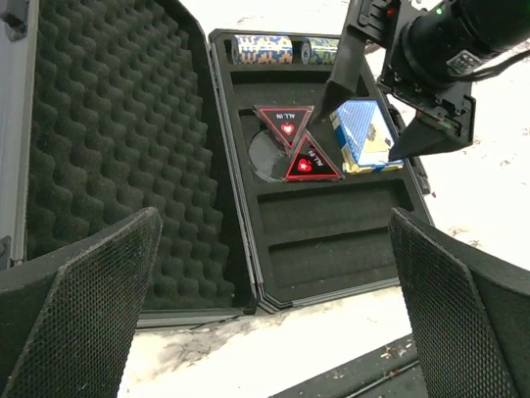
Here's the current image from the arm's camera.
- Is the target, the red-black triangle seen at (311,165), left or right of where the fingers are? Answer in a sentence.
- Relative to the gripper, the red-black triangle seen at (311,165) is on the right.
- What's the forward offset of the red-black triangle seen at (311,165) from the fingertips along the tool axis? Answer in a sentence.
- The remaining forward travel before the fingers are even with the red-black triangle seen at (311,165) is 7 inches.
